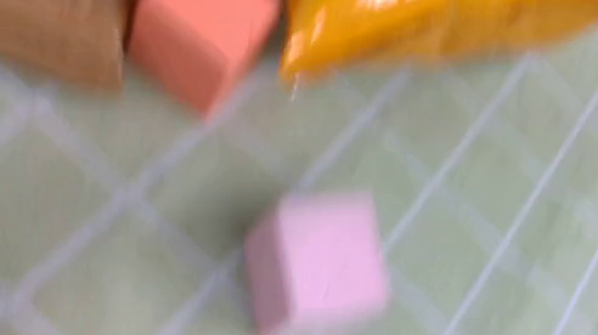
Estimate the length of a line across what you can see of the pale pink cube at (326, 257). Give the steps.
True size: about 4.9 cm
Endpoints: (247, 271), (380, 248)
Apparent size = sqrt((380 - 247)^2 + (271 - 248)^2) = 135 px
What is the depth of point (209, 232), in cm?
26.4
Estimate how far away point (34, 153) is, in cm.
24.8
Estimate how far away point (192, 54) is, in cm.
25.1
